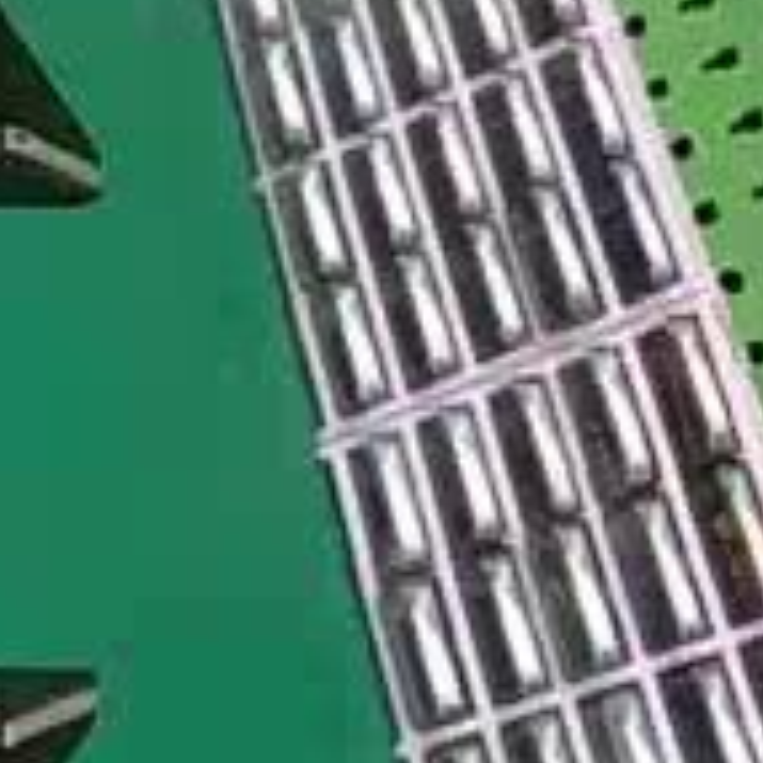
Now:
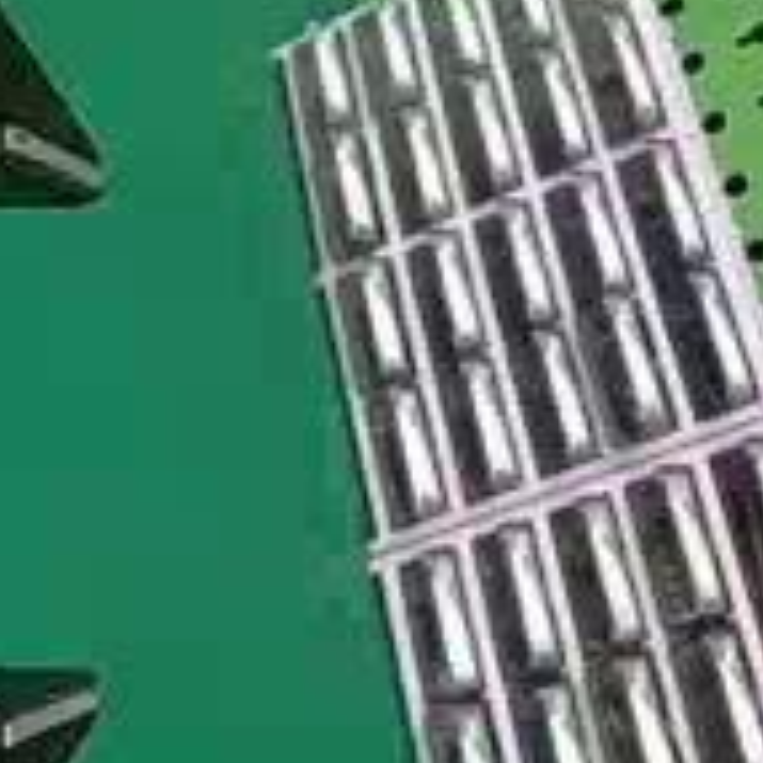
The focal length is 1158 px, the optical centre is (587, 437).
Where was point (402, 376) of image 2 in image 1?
[342, 272]
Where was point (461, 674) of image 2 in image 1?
[411, 550]
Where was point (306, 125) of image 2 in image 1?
[237, 34]
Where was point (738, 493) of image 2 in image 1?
[664, 370]
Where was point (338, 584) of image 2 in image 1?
[292, 476]
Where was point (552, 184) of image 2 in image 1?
[479, 84]
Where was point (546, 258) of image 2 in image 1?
[477, 156]
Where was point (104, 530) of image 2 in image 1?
[65, 409]
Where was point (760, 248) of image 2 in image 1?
[682, 146]
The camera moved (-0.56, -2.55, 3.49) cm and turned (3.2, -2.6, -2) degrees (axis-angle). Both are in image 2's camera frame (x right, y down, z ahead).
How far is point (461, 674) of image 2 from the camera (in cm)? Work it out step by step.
Same point in image 1: (411, 550)
Lens distortion: small
With the camera's turn undone = (411, 550) rotated by (-3.2, 2.6, 2) degrees = (458, 610)
Shift in y = 610 - 674 = -64 px
Pixels from centre = 610 - 437 = 173 px
Depth = (focal length * move down - pixels from centre * move ahead) / shift = (1158 * (-2.55) - 173 * 3.49) / (-64) = (-2952.9 - 603.77) / (-64) = -3556.67 / (-64) = 55.6 cm
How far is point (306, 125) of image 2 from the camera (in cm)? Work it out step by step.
Same point in image 1: (237, 34)
Lens distortion: small
With the camera's turn undone = (237, 34) rotated by (-3.2, 2.6, 2) degrees = (312, 99)
Shift in y = 99 - 125 = -26 px
Pixels from centre = 99 - 437 = -338 px
Depth = (focal length * move down - pixels from centre * move ahead) / shift = (1158 * (-2.55) - (-338) * 3.49) / (-26) = (-2952.9 - (-1179.62)) / (-26) = -1773.28 / (-26) = 68.2 cm
